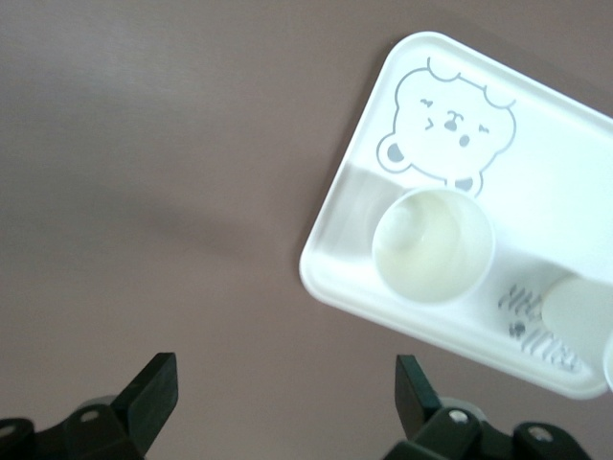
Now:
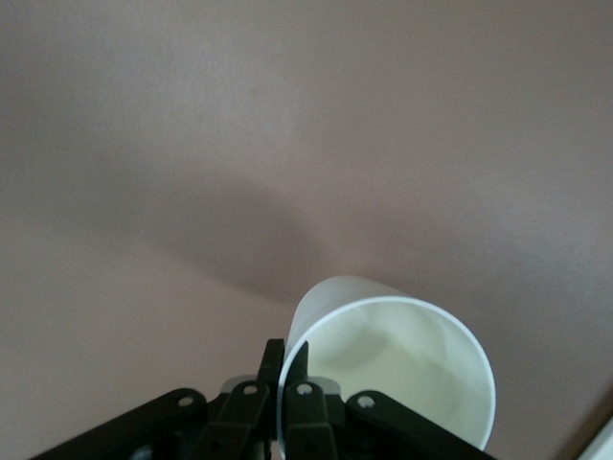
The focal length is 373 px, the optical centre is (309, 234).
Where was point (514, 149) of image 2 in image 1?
out of view
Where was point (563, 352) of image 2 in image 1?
[286, 119]
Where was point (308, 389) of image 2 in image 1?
on the gripper
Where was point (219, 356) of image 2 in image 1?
out of view
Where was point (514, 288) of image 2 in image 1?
[226, 57]
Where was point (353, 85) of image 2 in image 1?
out of view
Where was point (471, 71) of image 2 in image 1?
out of view
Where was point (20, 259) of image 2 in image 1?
out of view
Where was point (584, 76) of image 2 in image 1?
out of view
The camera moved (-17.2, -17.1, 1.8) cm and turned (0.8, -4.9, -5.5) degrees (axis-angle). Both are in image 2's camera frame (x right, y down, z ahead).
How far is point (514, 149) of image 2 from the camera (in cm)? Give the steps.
Match in image 1: out of view, so can't triangulate
Estimated depth ~ 24.6 cm
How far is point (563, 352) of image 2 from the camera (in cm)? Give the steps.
Match in image 1: (286, 119)
Lens distortion: small
Corrected for the turn = (286, 119) rotated by (-0.8, 4.9, 5.5) degrees = (329, 125)
Disparity in x = 329 - 563 = -234 px
Pixels from centre = 329 - 309 = 20 px
Depth = (focal length * move right - pixels from centre * move ahead) / disparity = (373 * (-17.2) - 20 * 1.8) / (-234) = (-6415.6 - 36) / (-234) = -6451.6 / (-234) = 27.6 cm
